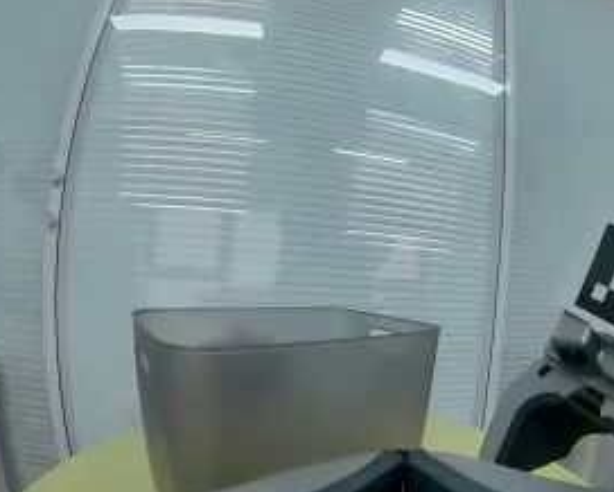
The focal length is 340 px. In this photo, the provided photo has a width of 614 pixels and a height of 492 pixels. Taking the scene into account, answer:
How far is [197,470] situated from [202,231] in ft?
1.846

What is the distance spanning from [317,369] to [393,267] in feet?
1.711

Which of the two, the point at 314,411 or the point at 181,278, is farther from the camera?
the point at 181,278

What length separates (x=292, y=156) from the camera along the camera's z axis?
0.790 meters

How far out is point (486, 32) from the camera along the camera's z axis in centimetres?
83.9

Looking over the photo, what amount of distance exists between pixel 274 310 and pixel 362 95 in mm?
559

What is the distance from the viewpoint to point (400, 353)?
14.68 inches

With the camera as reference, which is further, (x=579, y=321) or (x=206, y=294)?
(x=206, y=294)

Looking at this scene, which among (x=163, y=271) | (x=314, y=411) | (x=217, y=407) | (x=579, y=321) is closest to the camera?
(x=579, y=321)

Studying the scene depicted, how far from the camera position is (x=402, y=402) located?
1.245ft

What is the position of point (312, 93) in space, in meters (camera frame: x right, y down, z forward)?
(0.002, -0.362, 0.800)

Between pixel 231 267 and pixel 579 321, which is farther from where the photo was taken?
pixel 231 267

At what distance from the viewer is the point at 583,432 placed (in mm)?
163

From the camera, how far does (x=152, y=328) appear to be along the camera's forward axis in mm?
445

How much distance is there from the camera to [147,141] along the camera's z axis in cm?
77.4

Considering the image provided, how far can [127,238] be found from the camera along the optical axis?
761 millimetres

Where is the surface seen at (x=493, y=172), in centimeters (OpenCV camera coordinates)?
(48.7, -21.0, 81.7)

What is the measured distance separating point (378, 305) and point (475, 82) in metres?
0.672

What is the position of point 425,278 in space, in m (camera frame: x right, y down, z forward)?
(0.286, 0.078, 0.791)

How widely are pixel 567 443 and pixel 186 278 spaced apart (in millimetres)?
747

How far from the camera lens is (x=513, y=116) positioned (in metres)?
0.823

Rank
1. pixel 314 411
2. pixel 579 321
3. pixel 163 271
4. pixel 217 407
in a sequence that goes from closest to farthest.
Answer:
pixel 579 321 < pixel 217 407 < pixel 314 411 < pixel 163 271

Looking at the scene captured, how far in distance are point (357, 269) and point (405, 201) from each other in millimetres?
202
